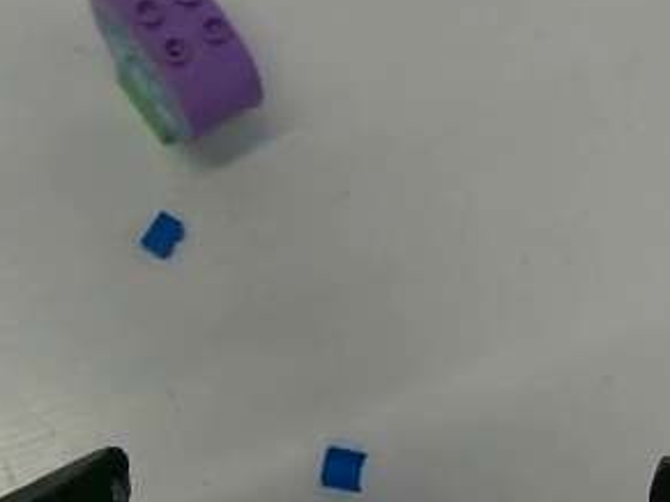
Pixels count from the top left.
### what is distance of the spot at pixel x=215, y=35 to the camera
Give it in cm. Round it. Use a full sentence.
Looking through the camera, the spot at pixel x=215, y=35 is about 33 cm away.

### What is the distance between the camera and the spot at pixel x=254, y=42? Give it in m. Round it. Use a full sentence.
From the lens, the spot at pixel x=254, y=42 is about 0.40 m away.

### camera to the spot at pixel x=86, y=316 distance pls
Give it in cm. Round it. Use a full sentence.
In this image, the depth of the spot at pixel x=86, y=316 is roughly 35 cm.

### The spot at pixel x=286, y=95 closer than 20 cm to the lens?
no

